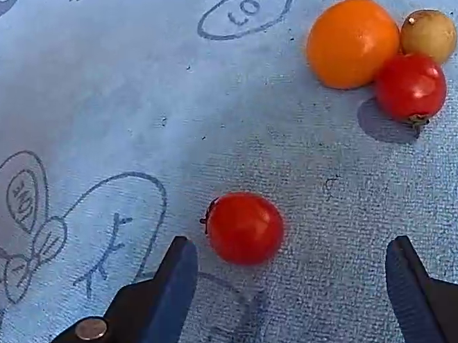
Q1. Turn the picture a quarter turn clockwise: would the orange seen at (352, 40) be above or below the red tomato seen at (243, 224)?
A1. Below.

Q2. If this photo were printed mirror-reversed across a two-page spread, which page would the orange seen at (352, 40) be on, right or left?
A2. Left.

